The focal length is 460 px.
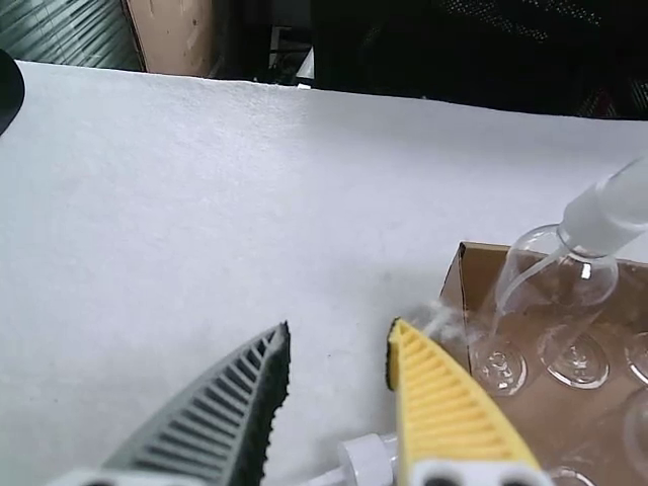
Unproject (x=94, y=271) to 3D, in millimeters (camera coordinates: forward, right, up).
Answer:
(280, -141, -17)

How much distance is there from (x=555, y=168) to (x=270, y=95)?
25.2 centimetres

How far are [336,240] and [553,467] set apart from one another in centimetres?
17.4

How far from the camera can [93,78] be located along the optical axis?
419mm

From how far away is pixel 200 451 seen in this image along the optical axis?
82 mm

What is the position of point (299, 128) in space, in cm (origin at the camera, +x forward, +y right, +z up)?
(39.0, -2.2, 9.9)

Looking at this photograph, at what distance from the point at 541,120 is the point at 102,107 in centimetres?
38.3

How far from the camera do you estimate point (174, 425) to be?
85 mm

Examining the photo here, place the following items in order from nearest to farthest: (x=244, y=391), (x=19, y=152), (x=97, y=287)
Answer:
(x=244, y=391), (x=97, y=287), (x=19, y=152)

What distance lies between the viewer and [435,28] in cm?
53.5

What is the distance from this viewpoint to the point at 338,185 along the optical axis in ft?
1.135

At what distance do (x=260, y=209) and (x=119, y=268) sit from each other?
0.099 m

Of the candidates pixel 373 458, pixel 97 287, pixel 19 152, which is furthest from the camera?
pixel 19 152

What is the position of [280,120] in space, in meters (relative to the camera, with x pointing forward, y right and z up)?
(0.395, -0.038, 0.106)

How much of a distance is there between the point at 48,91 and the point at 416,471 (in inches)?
17.55

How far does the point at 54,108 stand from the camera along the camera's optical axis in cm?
38.5

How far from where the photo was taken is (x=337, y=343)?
0.260 meters

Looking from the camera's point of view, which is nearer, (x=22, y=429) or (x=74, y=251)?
(x=22, y=429)

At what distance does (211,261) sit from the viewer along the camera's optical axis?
290 millimetres

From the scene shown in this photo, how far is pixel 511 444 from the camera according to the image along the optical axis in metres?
0.083

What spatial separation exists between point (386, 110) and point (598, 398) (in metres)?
0.278

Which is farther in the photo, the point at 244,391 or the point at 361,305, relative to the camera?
the point at 361,305

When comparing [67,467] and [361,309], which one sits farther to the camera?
[361,309]
